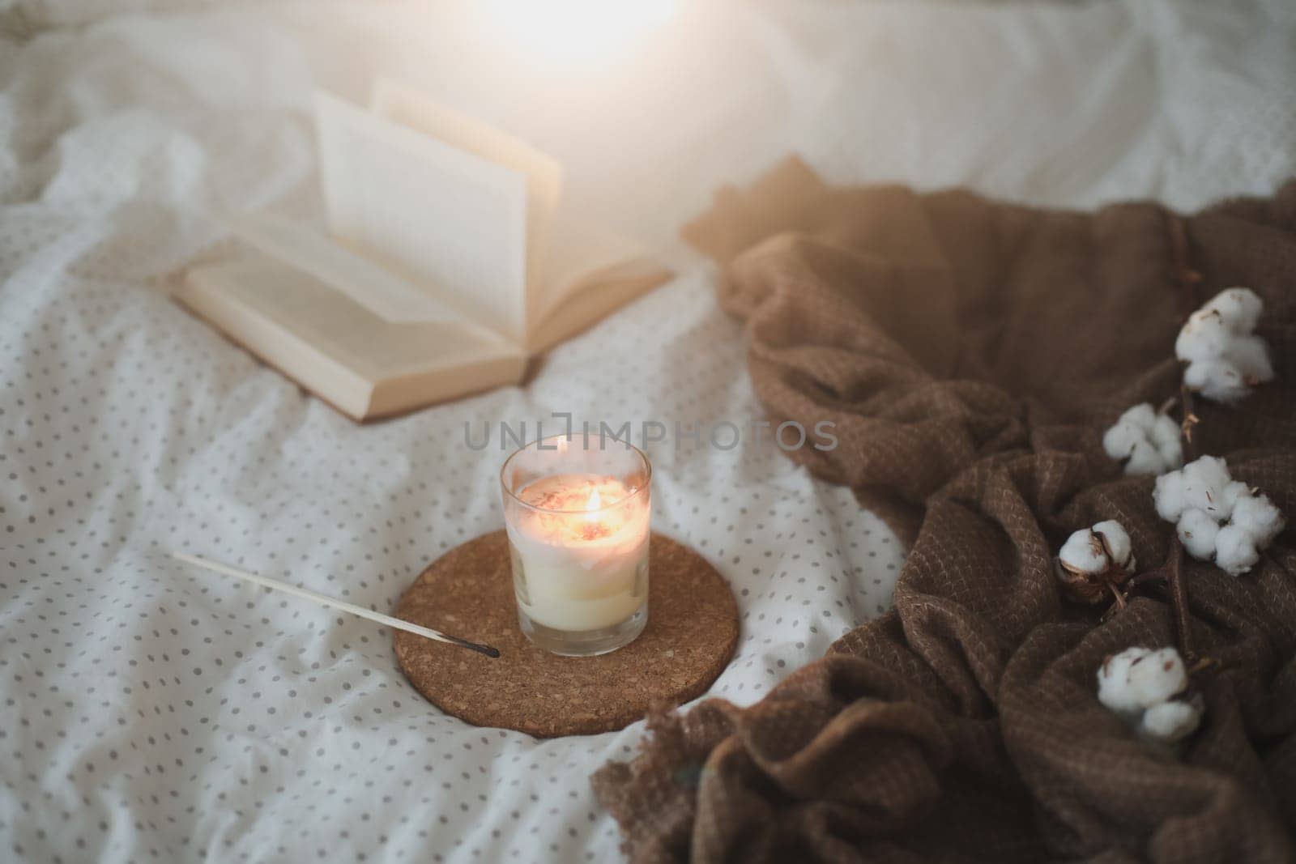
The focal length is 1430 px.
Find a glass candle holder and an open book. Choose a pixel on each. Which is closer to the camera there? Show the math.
Glass candle holder: pixel (580, 542), depth: about 67.7 cm
Open book: pixel (418, 261), depth: about 98.6 cm
Comparison: 67.7 < 98.6
Closer: glass candle holder
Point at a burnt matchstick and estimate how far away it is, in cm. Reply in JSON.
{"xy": [334, 604], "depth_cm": 72.5}
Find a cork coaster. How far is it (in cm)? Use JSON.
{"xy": [548, 676], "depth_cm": 69.7}
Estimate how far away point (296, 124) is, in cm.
109.3
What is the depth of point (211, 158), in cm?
103.5
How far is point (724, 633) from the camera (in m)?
0.719
